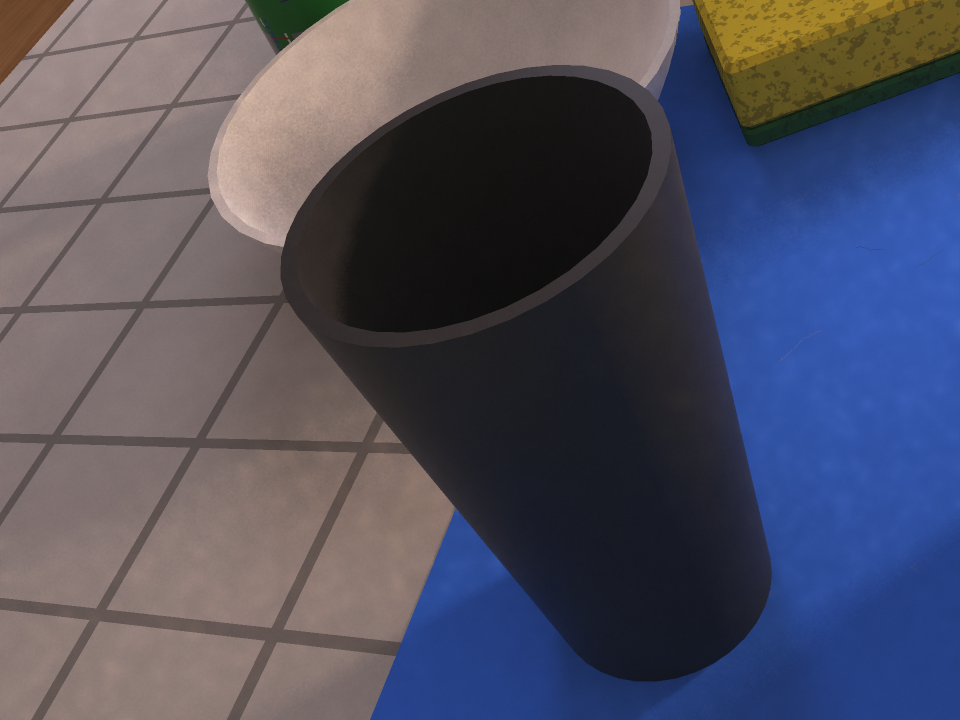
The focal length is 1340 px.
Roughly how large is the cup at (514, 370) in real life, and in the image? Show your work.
Actual size ~ 11.6 cm
Edges: (449, 90), (581, 657)
Size in the image = sqrt((581 - 449)**2 + (657 - 90)**2) = 582 px
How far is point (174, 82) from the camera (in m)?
0.550
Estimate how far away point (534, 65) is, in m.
0.431
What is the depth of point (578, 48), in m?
0.420
